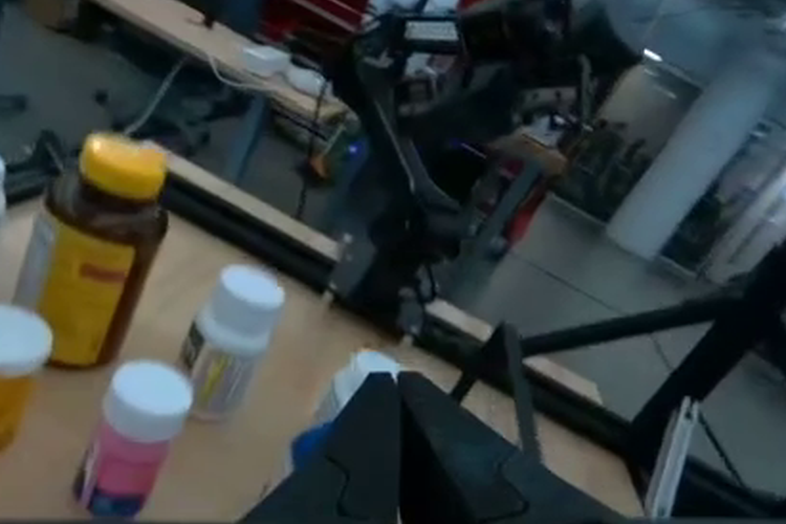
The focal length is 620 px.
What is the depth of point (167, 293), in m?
0.60
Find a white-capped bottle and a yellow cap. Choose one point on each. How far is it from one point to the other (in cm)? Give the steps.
White-capped bottle: pixel (230, 333), depth ≈ 37.6 cm
Yellow cap: pixel (123, 167), depth ≈ 34.8 cm
Offset across the image ≈ 11.0 cm
Depth offset = 37.6 - 34.8 = 2.8 cm
Straight-line distance = sqrt(offset across the image^2 + depth offset^2) = sqrt(11.0^2 + 2.8^2) = 11.4 cm
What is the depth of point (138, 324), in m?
0.54
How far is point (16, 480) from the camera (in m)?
0.31
